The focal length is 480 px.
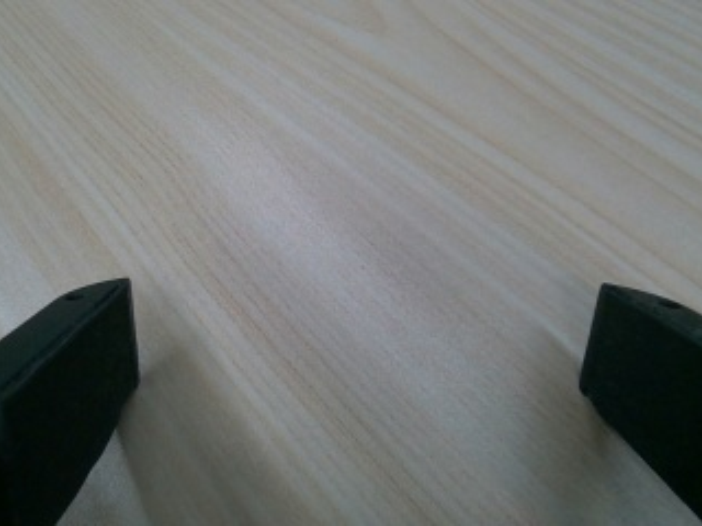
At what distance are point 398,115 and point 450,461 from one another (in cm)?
8.9

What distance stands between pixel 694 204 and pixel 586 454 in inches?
2.81

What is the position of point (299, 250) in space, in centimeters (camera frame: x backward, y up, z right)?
(-11.1, 0.3, -1.2)

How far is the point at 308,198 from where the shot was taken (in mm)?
118

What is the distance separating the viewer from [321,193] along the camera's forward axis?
11.9 cm

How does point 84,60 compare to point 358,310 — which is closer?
point 358,310

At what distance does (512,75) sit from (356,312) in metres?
0.088

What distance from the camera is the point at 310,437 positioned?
9.3cm

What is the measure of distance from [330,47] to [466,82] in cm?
4.2

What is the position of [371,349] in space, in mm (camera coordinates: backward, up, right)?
(-102, -18, 4)

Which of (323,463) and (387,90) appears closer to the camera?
(323,463)

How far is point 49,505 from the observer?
0.187 ft

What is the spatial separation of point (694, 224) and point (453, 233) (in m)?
0.059

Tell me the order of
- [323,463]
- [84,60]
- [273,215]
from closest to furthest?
[323,463] < [273,215] < [84,60]

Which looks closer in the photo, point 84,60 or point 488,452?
point 488,452

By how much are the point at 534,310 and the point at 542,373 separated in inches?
0.56

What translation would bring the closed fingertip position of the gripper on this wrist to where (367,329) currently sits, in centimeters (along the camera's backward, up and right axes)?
(0.9, -0.8, 0.4)

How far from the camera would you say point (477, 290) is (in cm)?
11.0

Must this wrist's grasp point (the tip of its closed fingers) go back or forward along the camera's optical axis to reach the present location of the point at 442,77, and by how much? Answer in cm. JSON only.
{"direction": "forward", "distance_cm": 2.8}

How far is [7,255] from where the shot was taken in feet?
0.348

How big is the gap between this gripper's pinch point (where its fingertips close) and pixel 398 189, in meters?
0.029

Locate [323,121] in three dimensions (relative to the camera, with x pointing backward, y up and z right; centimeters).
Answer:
(-13.0, 3.9, -0.8)

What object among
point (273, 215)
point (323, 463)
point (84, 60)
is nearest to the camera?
point (323, 463)

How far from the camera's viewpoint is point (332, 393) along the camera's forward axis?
0.097m

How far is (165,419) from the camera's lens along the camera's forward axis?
9.2 cm

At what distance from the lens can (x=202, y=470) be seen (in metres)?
0.088

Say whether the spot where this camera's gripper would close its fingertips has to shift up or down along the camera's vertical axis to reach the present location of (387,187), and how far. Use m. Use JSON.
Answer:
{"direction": "up", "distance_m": 0.026}
